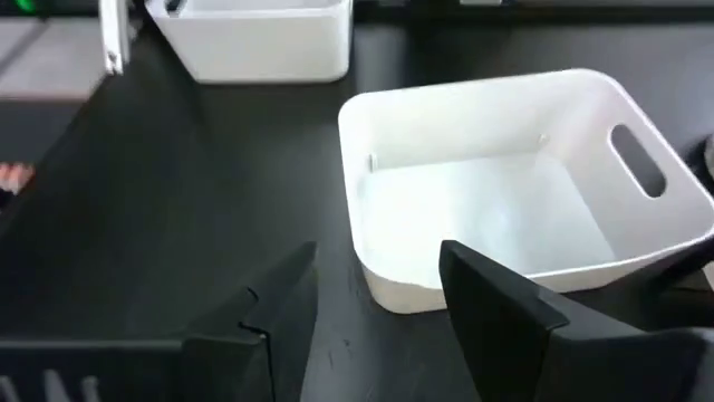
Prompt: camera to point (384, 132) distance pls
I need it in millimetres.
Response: About 284 mm.

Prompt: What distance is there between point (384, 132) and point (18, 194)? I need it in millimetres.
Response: About 328 mm.

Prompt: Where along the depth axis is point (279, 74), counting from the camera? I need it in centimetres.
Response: About 37.9 cm.

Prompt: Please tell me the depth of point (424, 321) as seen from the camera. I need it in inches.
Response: About 9.5 in.

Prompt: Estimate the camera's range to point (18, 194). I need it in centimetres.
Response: About 32.1 cm.

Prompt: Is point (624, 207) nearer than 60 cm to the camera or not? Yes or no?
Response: Yes.

